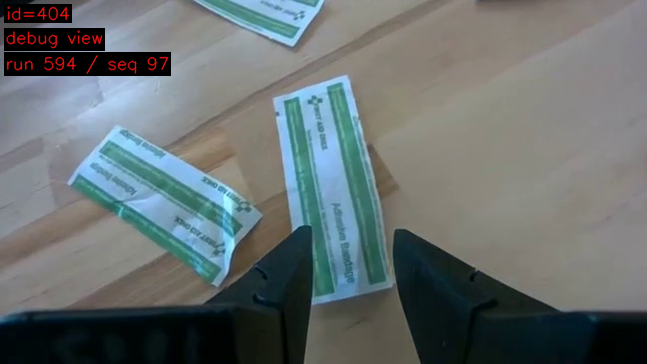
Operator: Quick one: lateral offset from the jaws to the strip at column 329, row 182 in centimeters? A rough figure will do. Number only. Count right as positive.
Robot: -1
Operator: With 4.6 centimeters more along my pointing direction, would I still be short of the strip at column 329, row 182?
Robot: no
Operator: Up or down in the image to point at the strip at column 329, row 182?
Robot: up
